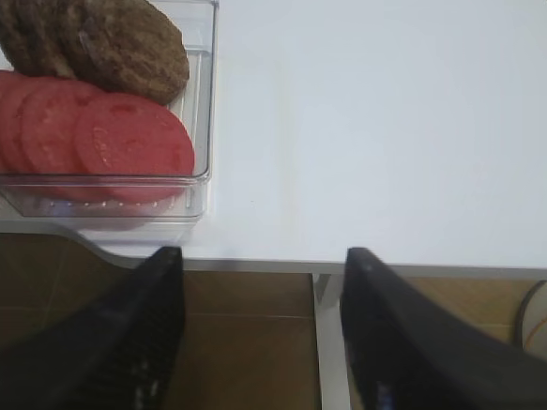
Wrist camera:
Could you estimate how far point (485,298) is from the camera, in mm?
~1138 mm.
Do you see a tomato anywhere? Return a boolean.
True
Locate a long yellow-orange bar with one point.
Not in this picture.
